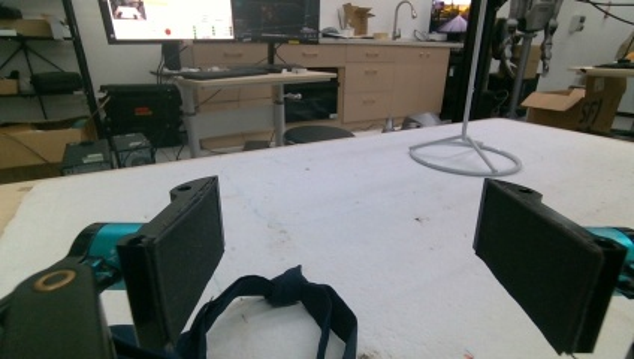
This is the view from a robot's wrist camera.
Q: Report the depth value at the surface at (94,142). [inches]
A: Looks like 58.0 inches.
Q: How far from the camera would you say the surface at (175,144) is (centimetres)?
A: 257.4 centimetres from the camera.
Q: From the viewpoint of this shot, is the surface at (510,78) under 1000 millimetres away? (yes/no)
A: No.
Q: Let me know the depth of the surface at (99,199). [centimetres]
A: Roughly 30.4 centimetres from the viewpoint.
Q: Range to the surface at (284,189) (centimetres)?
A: It's about 33.3 centimetres away.
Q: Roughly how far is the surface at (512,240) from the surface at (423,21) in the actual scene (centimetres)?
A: Looks like 391.2 centimetres.
